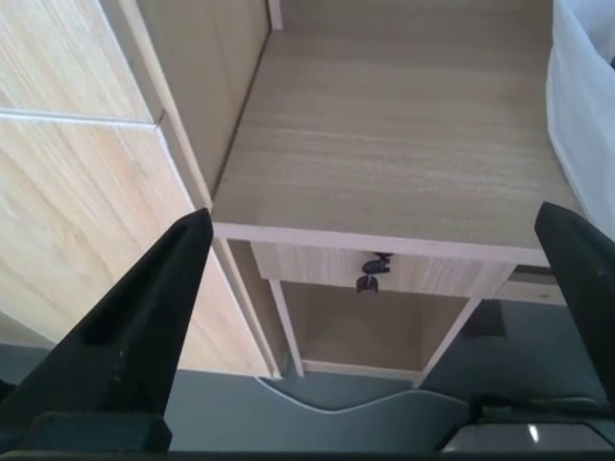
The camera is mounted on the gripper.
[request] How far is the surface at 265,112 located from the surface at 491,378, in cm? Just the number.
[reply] 85.2
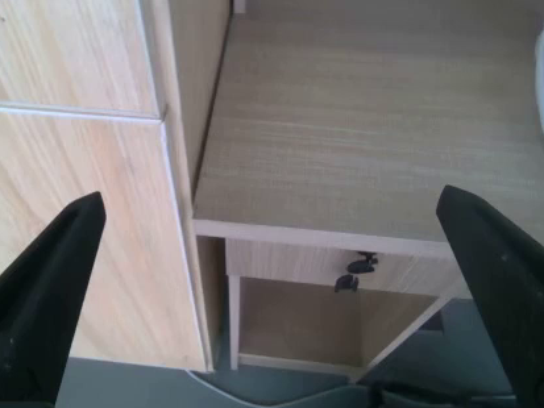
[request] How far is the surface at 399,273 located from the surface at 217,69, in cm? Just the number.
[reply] 30.7
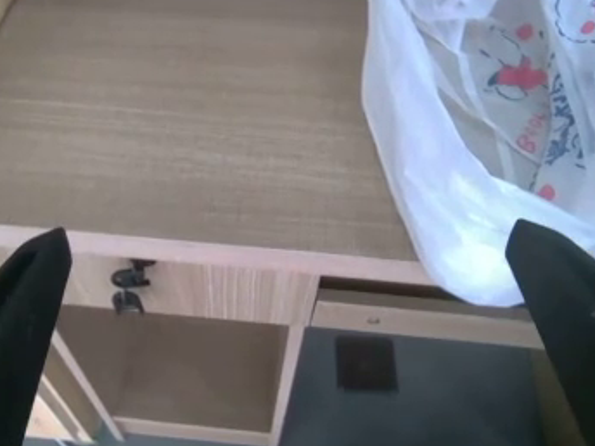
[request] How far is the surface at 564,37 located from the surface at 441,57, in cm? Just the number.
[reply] 9.8
